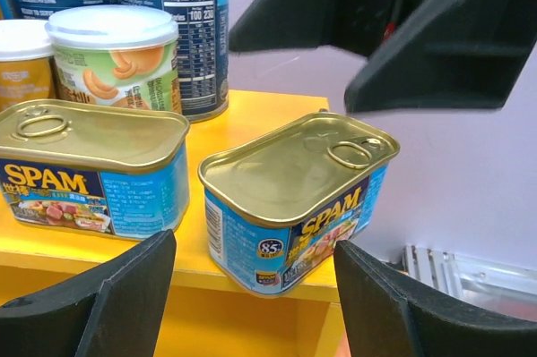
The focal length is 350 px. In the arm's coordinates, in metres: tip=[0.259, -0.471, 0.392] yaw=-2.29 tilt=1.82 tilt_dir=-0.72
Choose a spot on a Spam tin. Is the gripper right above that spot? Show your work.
Spam tin: at (77, 167)
Going straight down, the gripper lands at: (253, 243)
Gap right in the picture ≈ -0.081 m
Gap up in the picture ≈ 0.024 m
Picture right, in the arm's axes = (cos(yaw), sin(yaw)) = (cos(-2.29), sin(-2.29)) = (-0.659, -0.752)
Picture up, in the arm's axes = (-sin(yaw), cos(yaw)) = (0.752, -0.659)
Move = gap right × picture right + gap up × picture up = -0.081 × (-0.659, -0.752) + 0.024 × (0.752, -0.659) = (0.071, 0.045) m
New position = tip + move = (0.259, -0.471) + (0.071, 0.045) = (0.330, -0.426) m
Distance to move = √(0.071² + 0.045²) = 0.084 m
Lined up (within 0.02 m)? 0.084 ≥ 0.02, so no
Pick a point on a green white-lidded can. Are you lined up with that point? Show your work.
Green white-lidded can: at (113, 49)
Going straight down, the gripper lands at: (253, 243)
Gap right in the picture ≈ -0.078 m
Gap up in the picture ≈ 0.085 m
Picture right, in the arm's axes = (cos(yaw), sin(yaw)) = (cos(-2.29), sin(-2.29)) = (-0.659, -0.752)
Picture up, in the arm's axes = (-sin(yaw), cos(yaw)) = (0.752, -0.659)
Move = gap right × picture right + gap up × picture up = -0.078 × (-0.659, -0.752) + 0.085 × (0.752, -0.659) = (0.115, 0.003) m
New position = tip + move = (0.259, -0.471) + (0.115, 0.003) = (0.374, -0.468) m
Distance to move = √(0.115² + 0.003²) = 0.115 m
Lined up (within 0.02 m)? 0.115 ≥ 0.02, so no
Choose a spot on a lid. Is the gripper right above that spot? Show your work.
Lid: at (105, 26)
Going straight down, the gripper lands at: (253, 243)
Gap right in the picture ≈ -0.084 m
Gap up in the picture ≈ 0.095 m
Picture right, in the arm's axes = (cos(yaw), sin(yaw)) = (cos(-2.29), sin(-2.29)) = (-0.659, -0.752)
Picture up, in the arm's axes = (-sin(yaw), cos(yaw)) = (0.752, -0.659)
Move = gap right × picture right + gap up × picture up = -0.084 × (-0.659, -0.752) + 0.095 × (0.752, -0.659) = (0.127, 0.001) m
New position = tip + move = (0.259, -0.471) + (0.127, 0.001) = (0.386, -0.470) m
Distance to move = √(0.127² + 0.001²) = 0.127 m
Lined up (within 0.02 m)? 0.127 ≥ 0.02, so no
